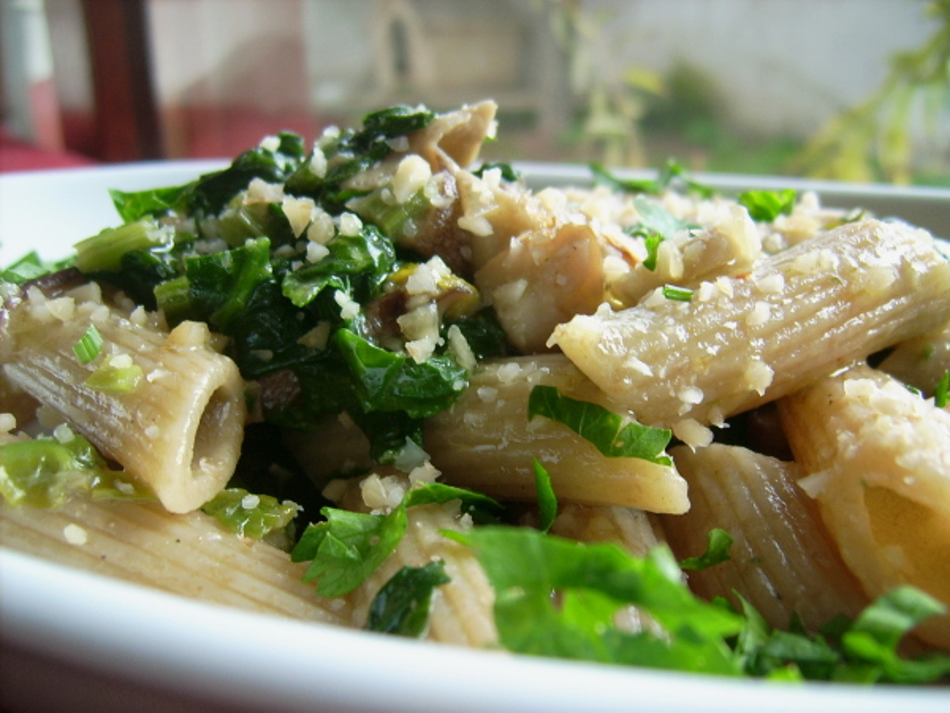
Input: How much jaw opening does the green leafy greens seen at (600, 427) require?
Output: I'd say 0.4 cm.
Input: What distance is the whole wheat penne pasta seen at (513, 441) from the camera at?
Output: 15.1 cm or so.
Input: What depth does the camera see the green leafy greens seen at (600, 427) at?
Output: Somewhere near 14.8 cm.
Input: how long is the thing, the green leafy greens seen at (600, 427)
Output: around 1.7 cm
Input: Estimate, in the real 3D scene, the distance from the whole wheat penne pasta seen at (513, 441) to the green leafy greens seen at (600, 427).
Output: Close to 1.0 cm.
